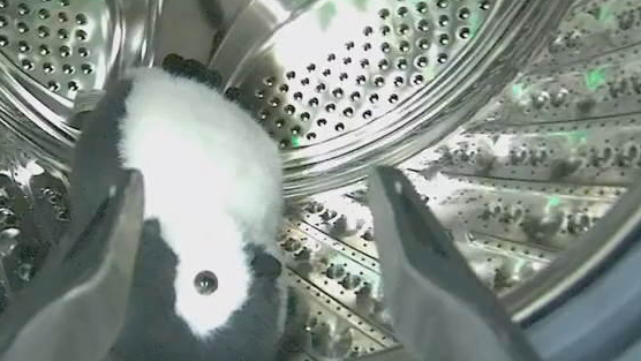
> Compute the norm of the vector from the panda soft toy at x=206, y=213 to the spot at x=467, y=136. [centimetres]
~23.6cm
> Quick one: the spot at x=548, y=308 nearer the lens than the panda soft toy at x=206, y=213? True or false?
true
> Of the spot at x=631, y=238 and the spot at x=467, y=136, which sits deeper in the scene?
the spot at x=467, y=136
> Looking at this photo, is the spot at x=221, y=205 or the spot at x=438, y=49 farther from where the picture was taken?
the spot at x=438, y=49
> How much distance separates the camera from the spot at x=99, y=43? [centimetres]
~44.0cm
